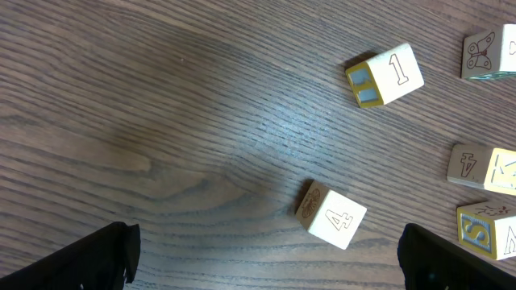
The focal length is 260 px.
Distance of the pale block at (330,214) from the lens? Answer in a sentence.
In this image, the depth of the pale block at (330,214) is roughly 6.4 in.

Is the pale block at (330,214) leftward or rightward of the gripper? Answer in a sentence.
To center on the pale block at (330,214), the arm must translate right.

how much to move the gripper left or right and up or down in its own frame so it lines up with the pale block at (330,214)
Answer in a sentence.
In the end effector's frame, pointing the fingers straight at the pale block at (330,214) calls for a shift of 1.8 in right and 1.5 in down.

